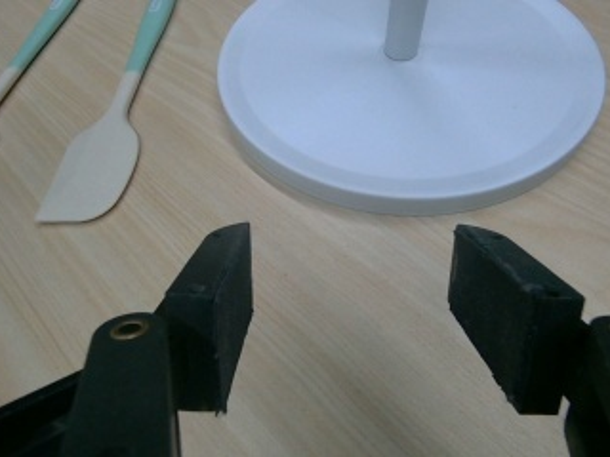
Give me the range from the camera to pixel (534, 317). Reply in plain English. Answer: Measured from the camera, pixel (534, 317) is 0.07 meters away.
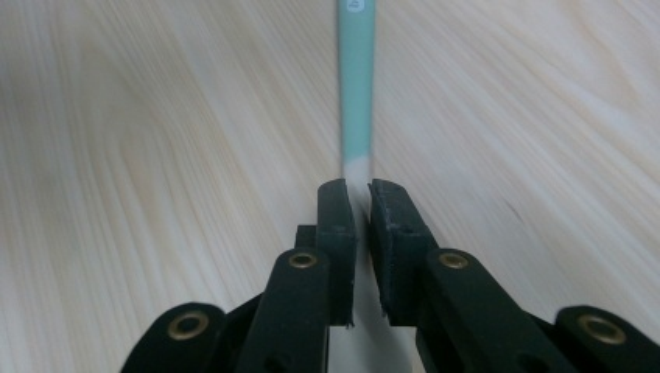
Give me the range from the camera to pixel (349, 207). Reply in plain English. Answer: Measured from the camera, pixel (349, 207) is 0.08 meters away.
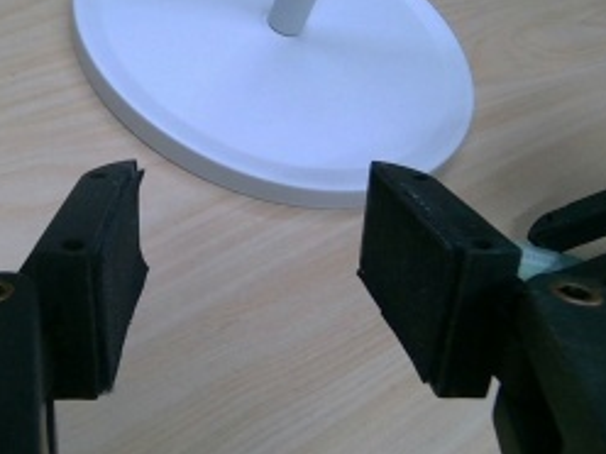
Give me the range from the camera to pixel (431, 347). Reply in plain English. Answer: Measured from the camera, pixel (431, 347) is 0.09 meters away.
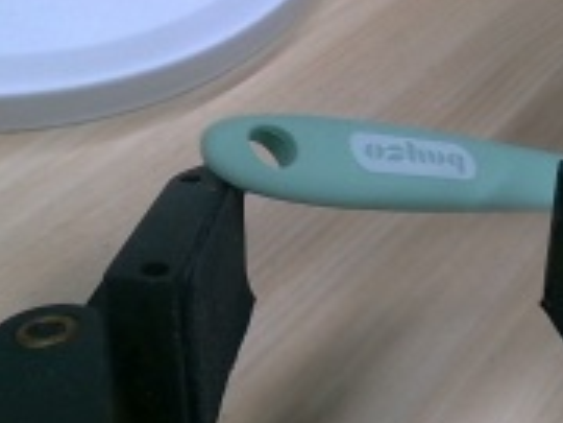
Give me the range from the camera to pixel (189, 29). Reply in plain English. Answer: Measured from the camera, pixel (189, 29) is 0.17 meters away.
